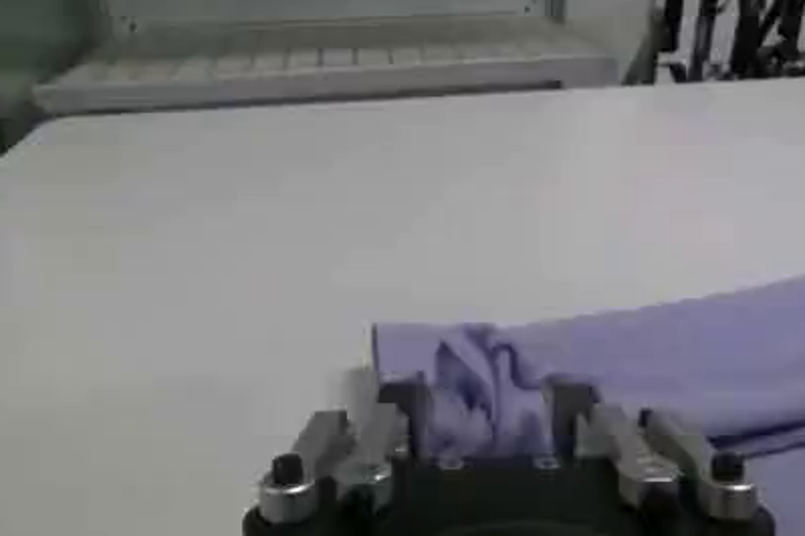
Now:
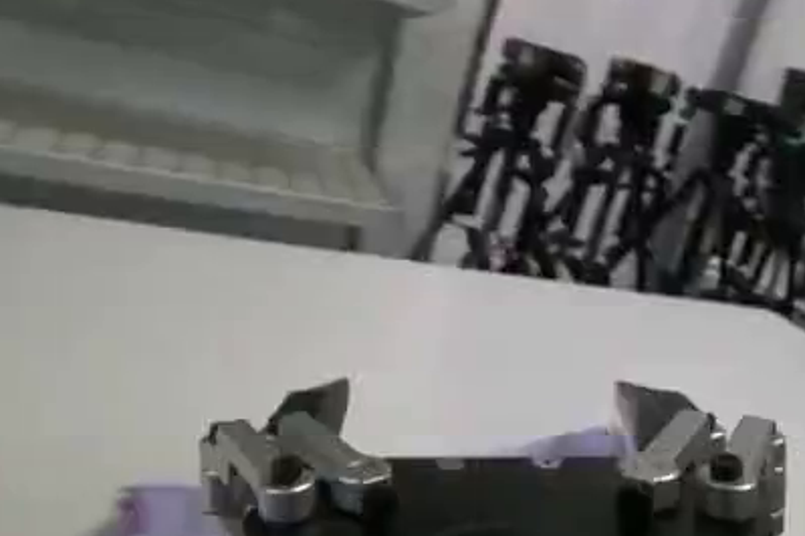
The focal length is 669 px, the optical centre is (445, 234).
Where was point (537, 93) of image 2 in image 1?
out of view
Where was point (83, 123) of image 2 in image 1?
[297, 43]
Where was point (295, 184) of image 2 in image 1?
[499, 53]
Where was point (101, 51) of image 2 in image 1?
out of view
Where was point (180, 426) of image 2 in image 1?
[523, 236]
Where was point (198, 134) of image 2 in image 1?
[394, 29]
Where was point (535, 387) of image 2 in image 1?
out of view
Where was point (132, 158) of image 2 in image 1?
[350, 61]
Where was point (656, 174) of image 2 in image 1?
out of view
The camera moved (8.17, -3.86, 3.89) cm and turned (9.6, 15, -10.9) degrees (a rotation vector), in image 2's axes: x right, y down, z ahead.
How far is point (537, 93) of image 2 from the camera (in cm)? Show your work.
Same point in image 1: out of view, so can't triangulate
Estimated depth ~ 127.0 cm
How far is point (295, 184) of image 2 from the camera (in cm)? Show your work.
Same point in image 1: (499, 53)
Lens distortion: small
Corrected for the turn = (499, 53) rotated by (-9.6, -15, 10.9) degrees = (346, 165)
Parallax in x = 346 - 295 = 51 px
Pixels from centre = 346 - 445 = -99 px
Depth = (focal length * move right - pixels from centre * move ahead) / parallax = (669 * 8.17 - (-99) * 3.89) / 51 = (5465.73 - (-385.11)) / 51 = 5850.84 / 51 = 114.7 cm
